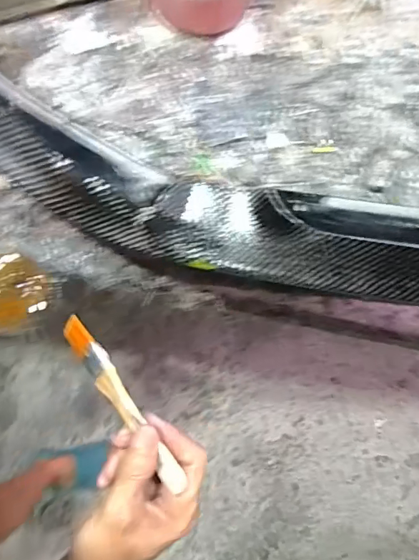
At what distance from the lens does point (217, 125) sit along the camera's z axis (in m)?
0.596

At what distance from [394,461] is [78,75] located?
1227 millimetres

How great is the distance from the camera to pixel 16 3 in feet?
2.005

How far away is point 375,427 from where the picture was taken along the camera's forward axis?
4.127 feet

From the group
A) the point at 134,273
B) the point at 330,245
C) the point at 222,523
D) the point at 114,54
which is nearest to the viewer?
the point at 330,245

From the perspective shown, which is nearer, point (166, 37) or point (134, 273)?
point (134, 273)

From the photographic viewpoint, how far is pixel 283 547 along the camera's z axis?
3.917 ft

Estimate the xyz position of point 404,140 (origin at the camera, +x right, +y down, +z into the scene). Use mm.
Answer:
(255, -182, 580)

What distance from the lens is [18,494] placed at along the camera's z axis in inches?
33.09

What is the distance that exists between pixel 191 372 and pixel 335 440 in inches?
17.62

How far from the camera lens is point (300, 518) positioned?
47.63 inches

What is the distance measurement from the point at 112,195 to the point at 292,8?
43.9 centimetres

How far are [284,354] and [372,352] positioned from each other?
25.9cm

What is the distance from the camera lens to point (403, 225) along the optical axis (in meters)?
0.438

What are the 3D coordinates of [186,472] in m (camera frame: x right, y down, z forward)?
(-0.015, 0.129, 0.298)

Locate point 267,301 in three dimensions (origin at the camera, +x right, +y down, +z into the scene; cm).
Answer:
(8.4, 3.1, 63.8)

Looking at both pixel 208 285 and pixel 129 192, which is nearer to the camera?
pixel 129 192

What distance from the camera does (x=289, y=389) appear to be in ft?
4.175

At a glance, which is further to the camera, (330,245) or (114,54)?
(114,54)

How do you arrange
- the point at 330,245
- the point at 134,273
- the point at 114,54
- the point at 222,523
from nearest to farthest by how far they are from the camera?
1. the point at 330,245
2. the point at 134,273
3. the point at 114,54
4. the point at 222,523

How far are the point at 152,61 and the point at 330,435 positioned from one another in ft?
3.461

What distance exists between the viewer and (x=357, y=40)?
63.8cm

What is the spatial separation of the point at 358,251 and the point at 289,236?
69mm
